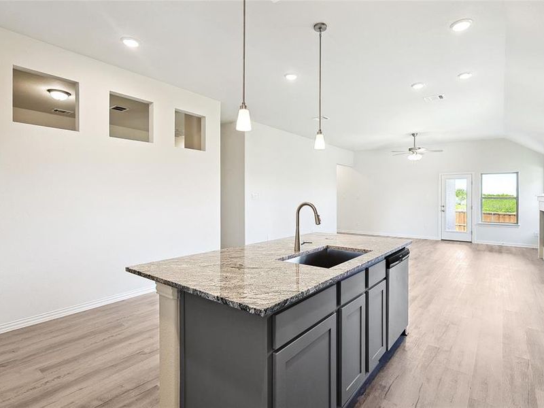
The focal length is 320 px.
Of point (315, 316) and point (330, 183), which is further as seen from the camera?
point (330, 183)

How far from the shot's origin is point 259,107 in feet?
17.4

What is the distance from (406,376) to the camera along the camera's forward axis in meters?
2.20

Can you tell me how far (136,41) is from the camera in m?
3.14

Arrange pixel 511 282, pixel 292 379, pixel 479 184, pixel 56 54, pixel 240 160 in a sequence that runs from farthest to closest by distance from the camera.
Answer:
pixel 479 184 → pixel 240 160 → pixel 511 282 → pixel 56 54 → pixel 292 379

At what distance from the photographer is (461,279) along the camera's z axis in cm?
467

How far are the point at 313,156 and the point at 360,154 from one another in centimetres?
267

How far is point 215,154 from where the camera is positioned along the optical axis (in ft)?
16.1

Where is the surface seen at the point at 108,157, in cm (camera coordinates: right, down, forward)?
(-186, -53, 369)

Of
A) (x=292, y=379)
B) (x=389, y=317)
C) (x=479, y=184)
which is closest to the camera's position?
(x=292, y=379)

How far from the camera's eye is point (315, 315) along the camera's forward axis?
1.52 m

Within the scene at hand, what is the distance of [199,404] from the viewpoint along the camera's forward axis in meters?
1.55

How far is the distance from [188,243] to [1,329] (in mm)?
2118

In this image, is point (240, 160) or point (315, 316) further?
point (240, 160)

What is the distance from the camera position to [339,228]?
10681 millimetres

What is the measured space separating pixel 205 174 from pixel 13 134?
88.3 inches

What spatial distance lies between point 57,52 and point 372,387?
4.13 m

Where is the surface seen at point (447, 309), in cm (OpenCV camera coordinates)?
(195, 117, 346)

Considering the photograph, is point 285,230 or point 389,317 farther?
point 285,230

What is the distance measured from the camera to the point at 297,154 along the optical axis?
24.5 ft

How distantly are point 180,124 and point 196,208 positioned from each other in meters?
2.33

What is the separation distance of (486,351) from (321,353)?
1.85 meters

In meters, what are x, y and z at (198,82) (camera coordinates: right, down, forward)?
(-0.97, -1.60, 4.22)
